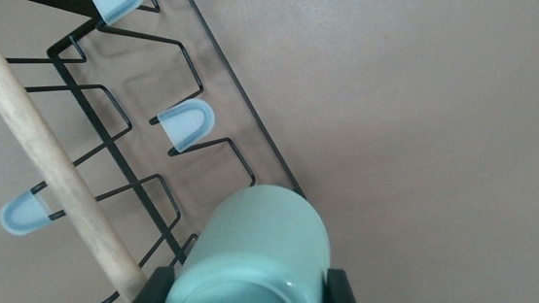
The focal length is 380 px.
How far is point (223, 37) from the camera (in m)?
0.32
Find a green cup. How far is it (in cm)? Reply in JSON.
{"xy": [266, 234], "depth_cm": 15.0}
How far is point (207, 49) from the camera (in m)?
0.32
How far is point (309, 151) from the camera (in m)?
0.33
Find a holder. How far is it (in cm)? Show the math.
Location: (173, 110)
Endpoints: (167, 135), (211, 107)
Size in pixels = sqrt((211 - 167)**2 + (135 - 107)**2) = 52 px
Real size ~ 2.5 cm
Distance from the camera = focal length * real size / size in pixels = 380 * 2.5 / 52 = 18.3 cm
